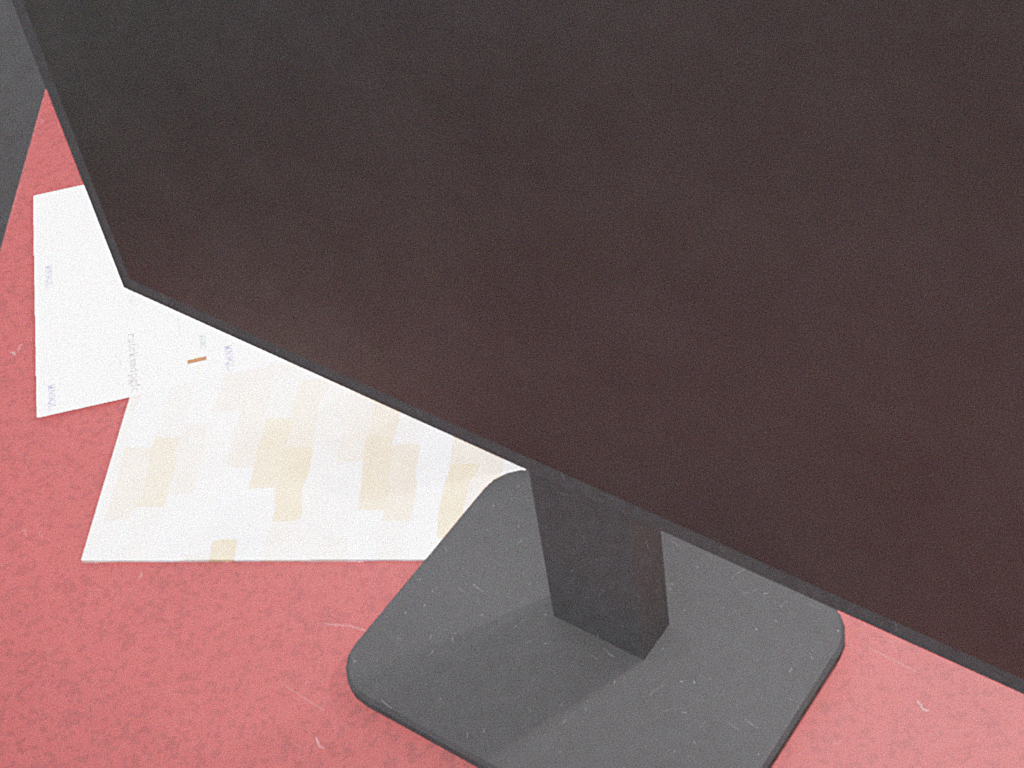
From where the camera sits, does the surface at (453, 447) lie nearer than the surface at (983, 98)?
no
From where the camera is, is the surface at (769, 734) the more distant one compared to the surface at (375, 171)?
yes
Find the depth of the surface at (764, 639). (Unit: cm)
The camera is 90.7 cm from the surface at (764, 639).
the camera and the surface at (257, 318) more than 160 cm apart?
no
